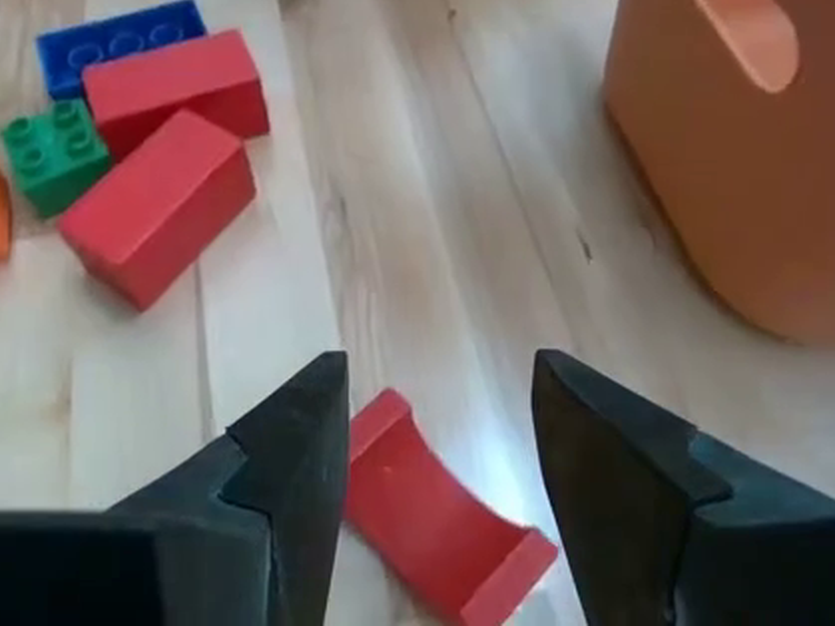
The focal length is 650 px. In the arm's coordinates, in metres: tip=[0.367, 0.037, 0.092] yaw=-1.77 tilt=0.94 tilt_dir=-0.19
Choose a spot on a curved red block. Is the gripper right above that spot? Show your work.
Curved red block: at (439, 511)
Spot straight below the gripper: (414, 504)
Offset right in the picture ≈ 0.007 m
Offset up in the picture ≈ -0.002 m
Picture right, in the arm's axes = (cos(yaw), sin(yaw)) = (cos(-1.77), sin(-1.77)) = (-0.198, -0.980)
Picture up, in the arm's axes = (-sin(yaw), cos(yaw)) = (0.980, -0.198)
Move = offset right × picture right + offset up × picture up = 0.007 × (-0.198, -0.980) + (-0.002) × (0.980, -0.198) = (-0.003, -0.006) m
New position = tip + move = (0.367, 0.037) + (-0.003, -0.006) = (0.364, 0.031) m
Distance to move = √((-0.003)² + (-0.006)²) = 0.007 m
Lined up (within 0.02 m)? 0.007 < 0.02, so yes
